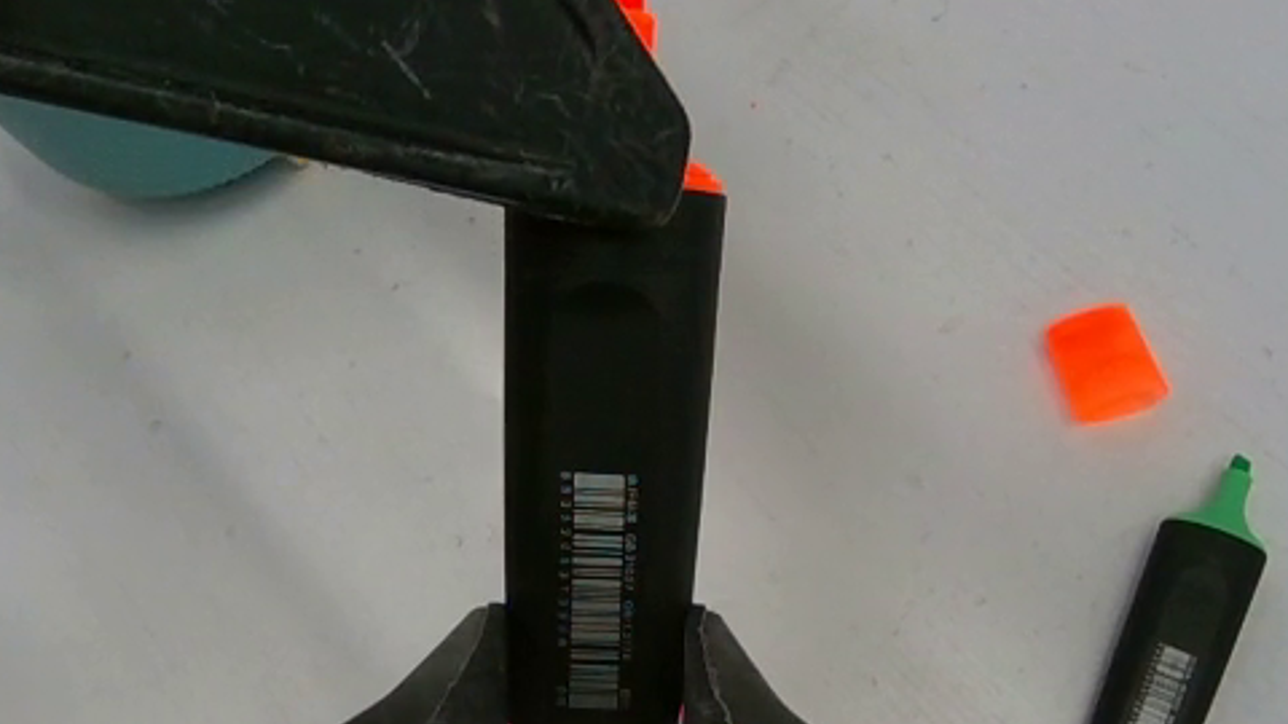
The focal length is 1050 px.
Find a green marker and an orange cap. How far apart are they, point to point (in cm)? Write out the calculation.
Green marker: pixel (1206, 567), depth ≈ 27.5 cm
Orange cap: pixel (1109, 374), depth ≈ 30.4 cm
Gap across the image ≈ 5.6 cm
Depth gap = 30.4 - 27.5 = 2.9 cm
Straight-line distance = sqrt(gap across the image^2 + depth gap^2) = sqrt(5.6^2 + 2.9^2) = 6.3 cm
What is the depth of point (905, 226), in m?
0.34
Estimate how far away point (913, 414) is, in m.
0.32
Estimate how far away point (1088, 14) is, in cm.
36.4
